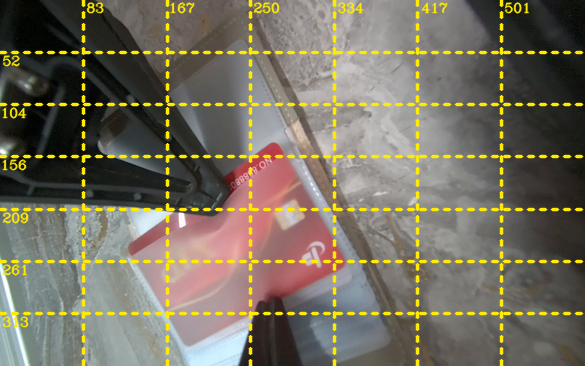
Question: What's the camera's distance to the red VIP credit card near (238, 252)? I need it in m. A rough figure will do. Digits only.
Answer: 0.10

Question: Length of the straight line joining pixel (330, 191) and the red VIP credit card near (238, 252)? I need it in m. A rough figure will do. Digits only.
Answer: 0.05

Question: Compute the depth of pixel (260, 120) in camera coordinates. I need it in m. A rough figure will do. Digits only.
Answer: 0.10

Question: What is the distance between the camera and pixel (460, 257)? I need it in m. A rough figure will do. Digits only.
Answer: 0.09

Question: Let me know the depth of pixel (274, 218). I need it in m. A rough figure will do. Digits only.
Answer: 0.10

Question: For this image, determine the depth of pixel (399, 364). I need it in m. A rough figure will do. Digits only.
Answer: 0.09

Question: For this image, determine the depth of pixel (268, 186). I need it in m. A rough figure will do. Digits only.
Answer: 0.10

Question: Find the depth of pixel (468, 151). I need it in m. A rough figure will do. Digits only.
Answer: 0.09

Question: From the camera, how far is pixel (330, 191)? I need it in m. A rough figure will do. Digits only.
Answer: 0.10

